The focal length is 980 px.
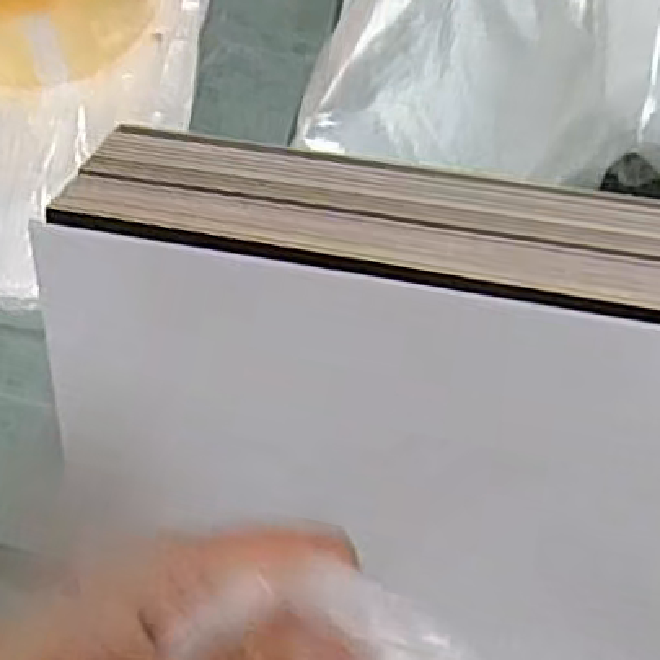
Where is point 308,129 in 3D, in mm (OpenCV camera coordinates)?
(-10, -96, 462)

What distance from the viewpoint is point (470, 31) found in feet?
1.377

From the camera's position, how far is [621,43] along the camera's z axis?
0.366m

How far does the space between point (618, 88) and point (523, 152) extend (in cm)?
6.5

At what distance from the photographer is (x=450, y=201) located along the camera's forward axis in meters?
0.296

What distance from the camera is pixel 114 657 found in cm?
16.6

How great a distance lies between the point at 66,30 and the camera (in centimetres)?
49.1

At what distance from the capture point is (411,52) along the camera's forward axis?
1.428 feet

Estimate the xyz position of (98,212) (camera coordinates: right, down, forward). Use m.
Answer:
(-0.059, -0.030, 0.244)

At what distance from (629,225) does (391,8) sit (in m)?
0.184

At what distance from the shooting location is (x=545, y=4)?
1.310 ft

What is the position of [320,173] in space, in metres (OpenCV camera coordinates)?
(-0.003, -0.047, 0.289)

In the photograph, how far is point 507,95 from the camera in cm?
42.0

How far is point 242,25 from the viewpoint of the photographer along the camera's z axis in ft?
1.830
